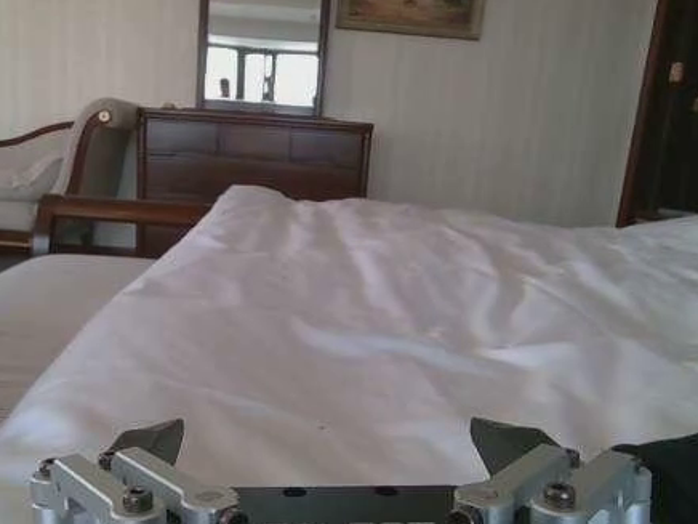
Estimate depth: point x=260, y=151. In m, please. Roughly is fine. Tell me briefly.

3.1 m from the camera.

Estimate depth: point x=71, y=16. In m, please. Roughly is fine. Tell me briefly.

3.3 m from the camera.

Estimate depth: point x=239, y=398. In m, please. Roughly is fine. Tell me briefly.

0.3 m from the camera.

